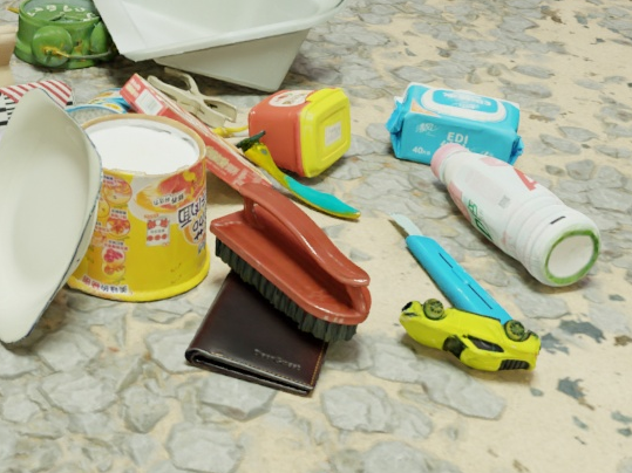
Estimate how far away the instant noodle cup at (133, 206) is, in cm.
88.0
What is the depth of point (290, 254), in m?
0.789
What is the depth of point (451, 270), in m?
0.907
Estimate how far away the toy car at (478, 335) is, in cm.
80.6
